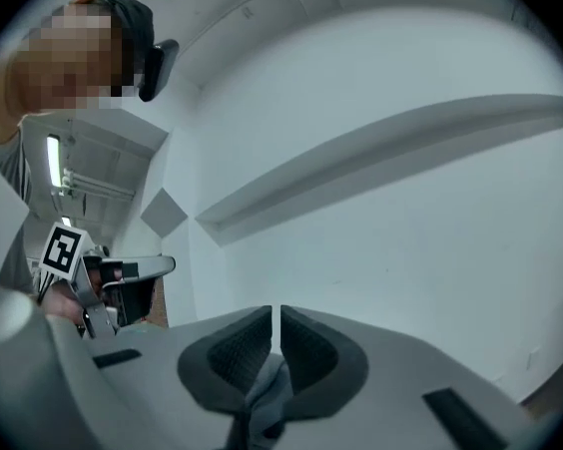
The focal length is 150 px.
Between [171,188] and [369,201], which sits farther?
[171,188]

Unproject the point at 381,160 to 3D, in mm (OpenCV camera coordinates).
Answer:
(379, -250, 497)

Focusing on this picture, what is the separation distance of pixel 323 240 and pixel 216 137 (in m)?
0.811

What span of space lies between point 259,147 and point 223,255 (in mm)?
576

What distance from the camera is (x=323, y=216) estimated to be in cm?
57.0

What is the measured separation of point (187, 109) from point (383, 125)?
1454 millimetres

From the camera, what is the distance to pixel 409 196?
0.434 meters

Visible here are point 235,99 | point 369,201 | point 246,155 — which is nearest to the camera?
point 369,201

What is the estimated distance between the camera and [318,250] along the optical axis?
0.553 meters

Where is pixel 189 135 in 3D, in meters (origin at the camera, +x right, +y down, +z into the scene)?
(-0.627, -0.630, 0.866)

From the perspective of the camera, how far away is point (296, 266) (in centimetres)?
57.9

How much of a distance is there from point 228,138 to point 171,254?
2.342 feet

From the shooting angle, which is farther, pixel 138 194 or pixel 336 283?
pixel 138 194

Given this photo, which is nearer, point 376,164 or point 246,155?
point 376,164

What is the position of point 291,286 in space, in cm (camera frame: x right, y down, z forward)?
(4.3, 24.6, 57.1)

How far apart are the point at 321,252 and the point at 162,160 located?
99.6 centimetres

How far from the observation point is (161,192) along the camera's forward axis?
0.622 metres

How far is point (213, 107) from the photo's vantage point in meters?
0.919

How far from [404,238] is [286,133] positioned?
55.5 cm

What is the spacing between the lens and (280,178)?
1.941ft

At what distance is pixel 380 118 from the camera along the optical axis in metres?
0.373

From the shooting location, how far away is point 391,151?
48.3 centimetres

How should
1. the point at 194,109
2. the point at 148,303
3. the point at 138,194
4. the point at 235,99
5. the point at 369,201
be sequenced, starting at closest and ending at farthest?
1. the point at 148,303
2. the point at 369,201
3. the point at 235,99
4. the point at 194,109
5. the point at 138,194
